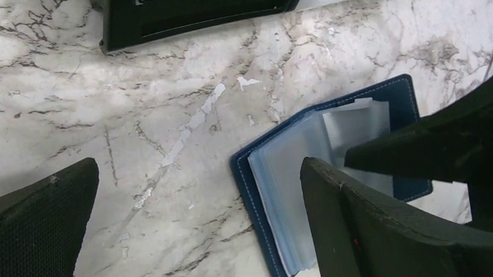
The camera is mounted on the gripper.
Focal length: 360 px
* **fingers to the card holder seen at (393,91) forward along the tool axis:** 9.7cm.
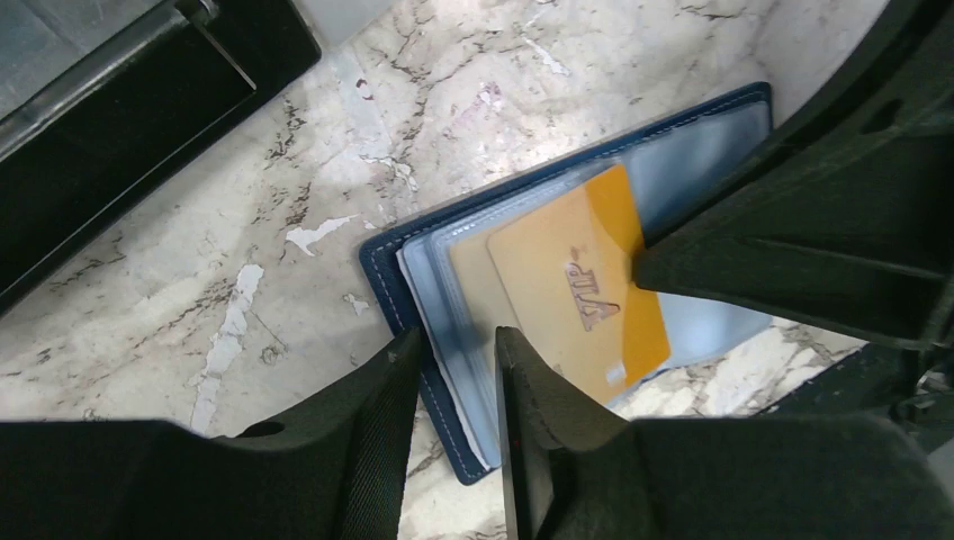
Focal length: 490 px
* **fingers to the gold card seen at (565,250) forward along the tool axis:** 2.9cm.
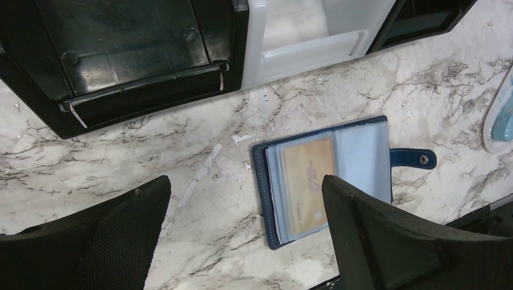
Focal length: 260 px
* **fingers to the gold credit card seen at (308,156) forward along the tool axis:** 7.1cm.
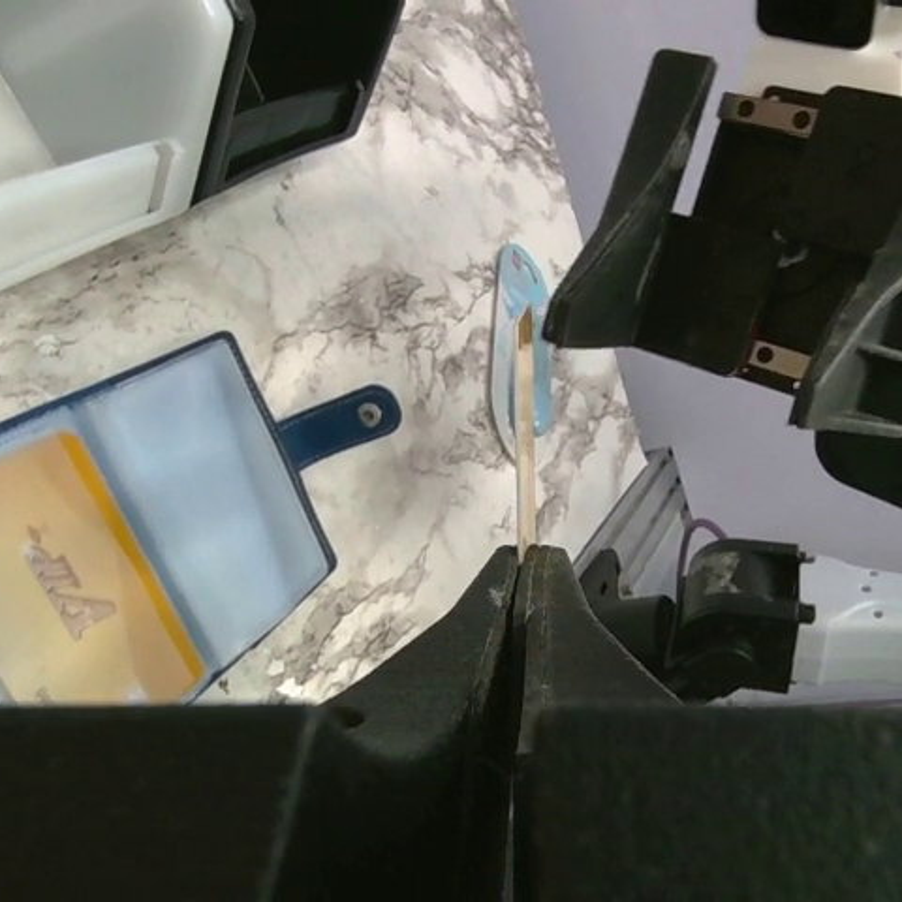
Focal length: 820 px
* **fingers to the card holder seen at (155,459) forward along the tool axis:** 8.4cm.
